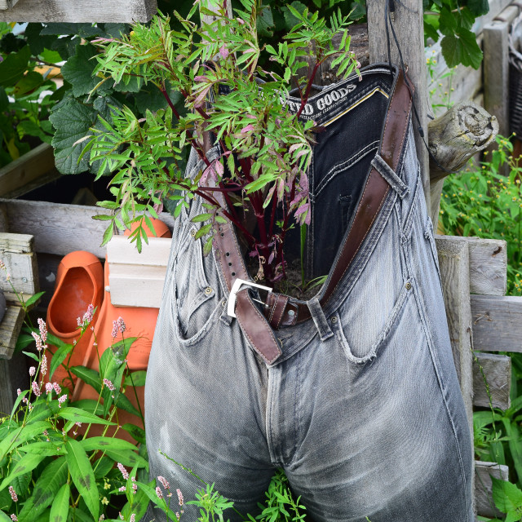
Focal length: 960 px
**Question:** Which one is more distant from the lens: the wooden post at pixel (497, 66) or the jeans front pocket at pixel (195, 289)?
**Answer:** The wooden post

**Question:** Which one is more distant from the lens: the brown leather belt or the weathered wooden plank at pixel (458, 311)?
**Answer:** The weathered wooden plank

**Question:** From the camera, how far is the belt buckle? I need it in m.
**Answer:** 1.38 m

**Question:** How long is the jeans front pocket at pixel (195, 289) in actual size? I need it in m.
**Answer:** 0.16 m

